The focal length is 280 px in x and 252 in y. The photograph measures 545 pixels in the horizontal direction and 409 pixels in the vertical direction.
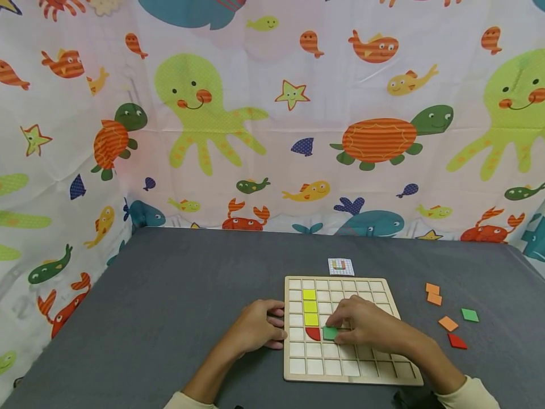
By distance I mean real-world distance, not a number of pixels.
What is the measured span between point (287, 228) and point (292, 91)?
0.385 m

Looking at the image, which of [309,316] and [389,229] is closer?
[309,316]

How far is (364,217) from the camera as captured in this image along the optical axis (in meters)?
0.710

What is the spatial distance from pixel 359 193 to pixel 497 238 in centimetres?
39.6

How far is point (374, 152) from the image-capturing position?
0.593 meters

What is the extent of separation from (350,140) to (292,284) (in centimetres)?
36.8

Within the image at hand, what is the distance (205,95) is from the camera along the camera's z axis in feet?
1.808

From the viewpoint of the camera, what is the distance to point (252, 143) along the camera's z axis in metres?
0.606

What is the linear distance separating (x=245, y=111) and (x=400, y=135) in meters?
0.324

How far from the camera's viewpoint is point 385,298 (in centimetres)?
57.0

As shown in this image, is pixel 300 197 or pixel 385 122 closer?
pixel 385 122

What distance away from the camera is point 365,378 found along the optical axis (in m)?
0.447

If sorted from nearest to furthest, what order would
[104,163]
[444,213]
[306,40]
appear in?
[306,40] < [104,163] < [444,213]

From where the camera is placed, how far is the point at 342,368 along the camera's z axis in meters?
0.458

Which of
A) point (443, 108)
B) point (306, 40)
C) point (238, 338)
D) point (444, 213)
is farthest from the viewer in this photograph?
point (444, 213)

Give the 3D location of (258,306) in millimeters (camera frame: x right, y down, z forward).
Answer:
(-24, 195, 477)

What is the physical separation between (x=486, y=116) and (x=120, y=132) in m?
0.768

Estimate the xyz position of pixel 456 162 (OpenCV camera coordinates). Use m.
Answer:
(0.393, -0.100, 0.584)

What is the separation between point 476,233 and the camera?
703 mm

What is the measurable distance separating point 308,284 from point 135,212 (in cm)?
54.7

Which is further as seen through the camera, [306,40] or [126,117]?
[126,117]

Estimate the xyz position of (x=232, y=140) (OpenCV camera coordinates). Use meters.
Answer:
(-0.087, -0.156, 0.605)

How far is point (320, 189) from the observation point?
26.07 inches
